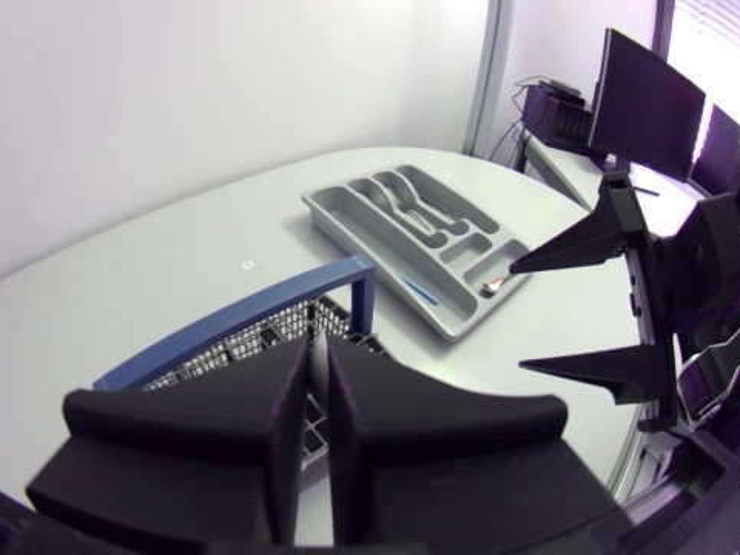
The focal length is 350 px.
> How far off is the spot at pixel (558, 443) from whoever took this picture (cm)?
Roughly 4.4 cm
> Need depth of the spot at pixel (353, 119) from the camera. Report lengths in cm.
Roughly 88.0 cm
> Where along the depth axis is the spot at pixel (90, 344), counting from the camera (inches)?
Roughly 14.4 in
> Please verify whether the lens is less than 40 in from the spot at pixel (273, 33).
Yes
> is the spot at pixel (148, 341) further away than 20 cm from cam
Yes
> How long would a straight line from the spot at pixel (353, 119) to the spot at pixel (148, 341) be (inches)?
Roughly 29.7 in
